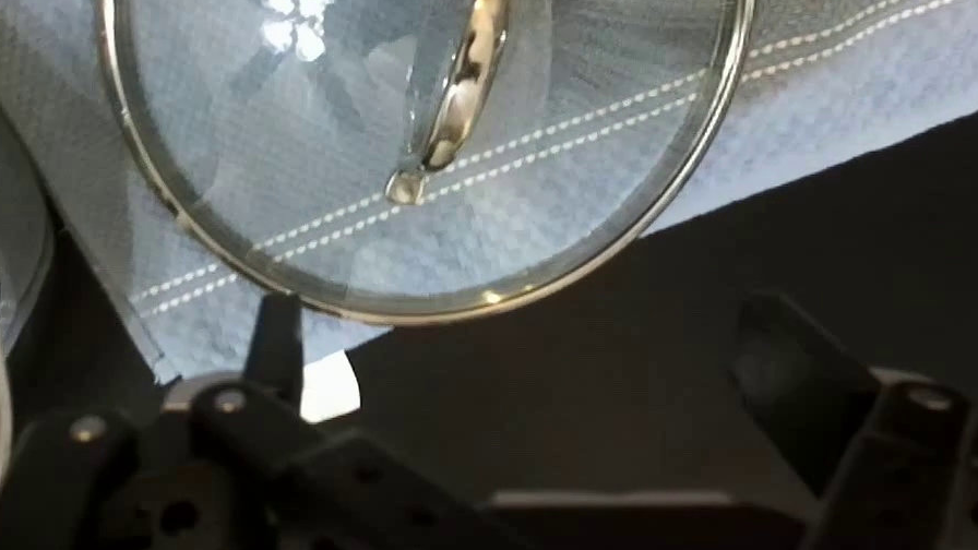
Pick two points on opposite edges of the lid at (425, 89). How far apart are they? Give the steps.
Real size ~ 24.9 cm
Edge pixels: (114, 89), (732, 89)
Size in pixels = 732 - 114 = 618 px
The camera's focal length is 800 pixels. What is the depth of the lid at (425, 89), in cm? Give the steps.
Depth = focal length * real size / size in pixels = 800 * 24.9 / 618 = 32.2 cm
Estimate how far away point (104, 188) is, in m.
0.329
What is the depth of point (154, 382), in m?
0.381
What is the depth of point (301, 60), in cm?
31.7
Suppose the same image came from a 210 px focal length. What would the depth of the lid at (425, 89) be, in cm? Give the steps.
Depth = focal length * real size / size in pixels = 210 * 24.9 / 618 = 8.5 cm
